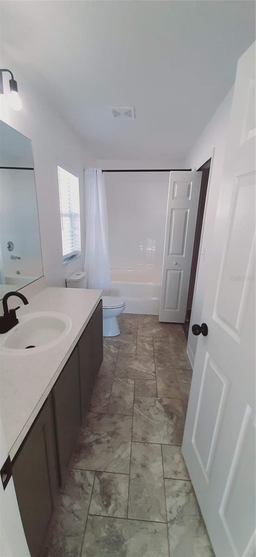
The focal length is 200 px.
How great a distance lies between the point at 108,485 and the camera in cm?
115

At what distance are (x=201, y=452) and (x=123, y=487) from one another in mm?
494

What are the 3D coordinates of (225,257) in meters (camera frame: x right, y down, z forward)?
(0.41, -0.09, 0.86)

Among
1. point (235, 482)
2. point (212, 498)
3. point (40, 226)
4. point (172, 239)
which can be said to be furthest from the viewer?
point (172, 239)

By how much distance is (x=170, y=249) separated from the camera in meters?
2.74

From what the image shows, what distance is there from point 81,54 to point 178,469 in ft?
8.35

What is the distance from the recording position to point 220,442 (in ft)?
2.88

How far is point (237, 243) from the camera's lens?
30.5 inches

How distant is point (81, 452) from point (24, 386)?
888mm

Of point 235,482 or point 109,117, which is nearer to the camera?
point 235,482

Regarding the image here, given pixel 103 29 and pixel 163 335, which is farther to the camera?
pixel 163 335

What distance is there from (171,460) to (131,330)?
155 cm

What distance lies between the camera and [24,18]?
998 mm

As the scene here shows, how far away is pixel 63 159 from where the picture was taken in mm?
2074

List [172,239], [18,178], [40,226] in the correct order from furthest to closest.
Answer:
[172,239], [40,226], [18,178]

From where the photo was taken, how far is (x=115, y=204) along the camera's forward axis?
383 cm

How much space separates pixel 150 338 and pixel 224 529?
1796mm

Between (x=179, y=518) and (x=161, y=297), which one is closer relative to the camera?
(x=179, y=518)

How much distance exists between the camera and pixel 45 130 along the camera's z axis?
1.68 m

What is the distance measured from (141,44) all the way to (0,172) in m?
1.07

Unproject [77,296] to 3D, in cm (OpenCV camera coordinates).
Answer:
(-41, 14, 165)

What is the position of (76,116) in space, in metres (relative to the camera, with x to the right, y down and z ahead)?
(-0.48, -1.51, 1.91)

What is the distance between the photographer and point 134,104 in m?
1.69
